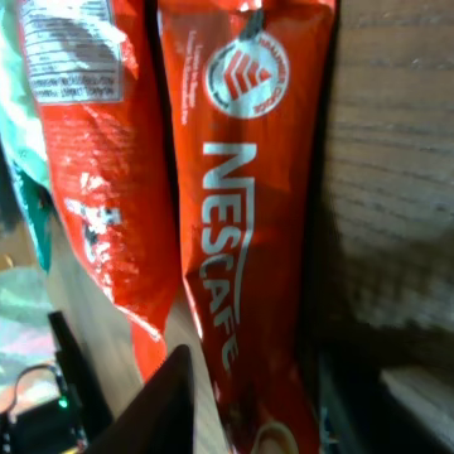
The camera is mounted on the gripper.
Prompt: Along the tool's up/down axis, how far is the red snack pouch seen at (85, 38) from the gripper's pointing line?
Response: Up by 71 mm

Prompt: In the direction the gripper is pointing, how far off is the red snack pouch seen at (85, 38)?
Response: Around 59 mm

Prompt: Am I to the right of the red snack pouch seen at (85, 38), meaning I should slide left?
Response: Yes

